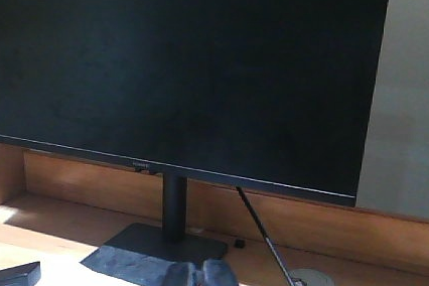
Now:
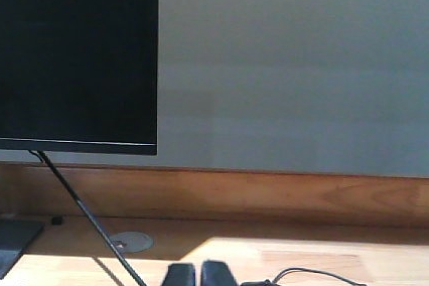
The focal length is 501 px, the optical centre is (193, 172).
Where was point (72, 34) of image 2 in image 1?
[283, 79]
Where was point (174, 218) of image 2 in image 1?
[359, 261]
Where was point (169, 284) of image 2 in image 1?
on the gripper
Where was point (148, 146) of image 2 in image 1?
[347, 198]
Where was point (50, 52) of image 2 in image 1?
[260, 96]
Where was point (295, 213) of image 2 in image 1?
out of view
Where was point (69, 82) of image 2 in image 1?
[275, 125]
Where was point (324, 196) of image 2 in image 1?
out of view
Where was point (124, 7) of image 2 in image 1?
[341, 55]
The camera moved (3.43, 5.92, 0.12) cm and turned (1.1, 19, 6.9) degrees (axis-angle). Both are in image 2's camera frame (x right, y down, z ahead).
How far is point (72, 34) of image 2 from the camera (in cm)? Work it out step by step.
In image 1: (283, 79)
Lens distortion: small
With the camera's turn undone = (283, 79) rotated by (-1.1, -19, -6.9) degrees = (104, 89)
Shift in y = 89 - 34 = 55 px
Pixels from centre = 89 - 172 = -83 px
Depth = (focal length * move down - pixels from centre * move ahead) / shift = (501 * 5.92 - (-83) * 0.12) / 55 = (2965.92 - (-9.96)) / 55 = 2975.88 / 55 = 54.1 cm
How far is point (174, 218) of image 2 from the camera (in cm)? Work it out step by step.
In image 1: (359, 261)
Lens distortion: small
With the camera's turn undone = (359, 261) rotated by (-1.1, -19, -6.9) degrees = (197, 256)
Shift in y = 256 - 218 = 38 px
Pixels from centre = 256 - 172 = 84 px
Depth = (focal length * move down - pixels from centre * move ahead) / shift = (501 * 5.92 - 84 * 0.12) / 38 = (2965.92 - 10.08) / 38 = 2955.84 / 38 = 77.8 cm
